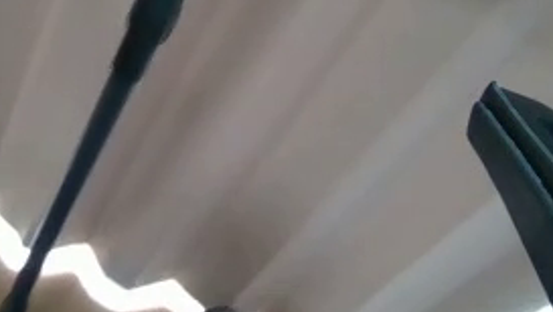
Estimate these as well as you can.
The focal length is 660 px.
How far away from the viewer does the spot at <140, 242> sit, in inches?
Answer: approximately 43.4 inches
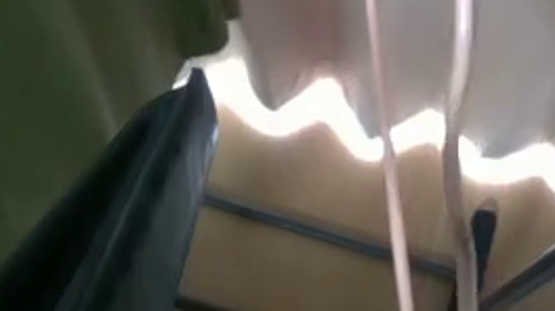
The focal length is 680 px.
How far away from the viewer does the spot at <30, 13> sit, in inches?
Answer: approximately 16.5 inches
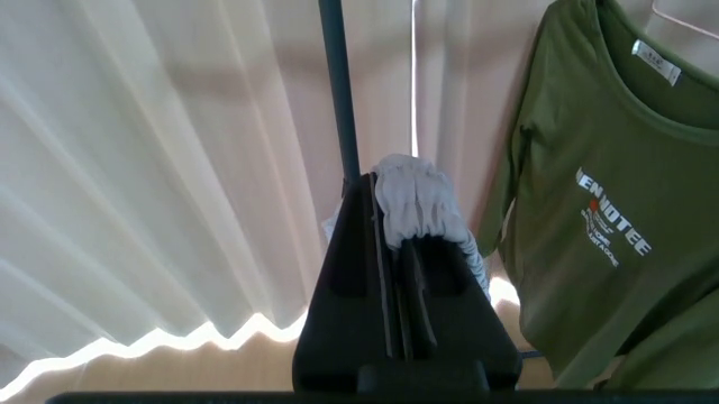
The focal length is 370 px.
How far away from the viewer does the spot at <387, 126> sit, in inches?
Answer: approximately 24.0 inches
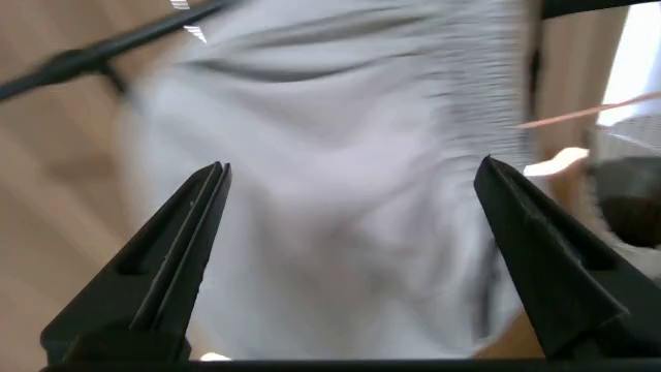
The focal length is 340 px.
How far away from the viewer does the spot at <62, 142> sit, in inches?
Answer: approximately 23.9 inches
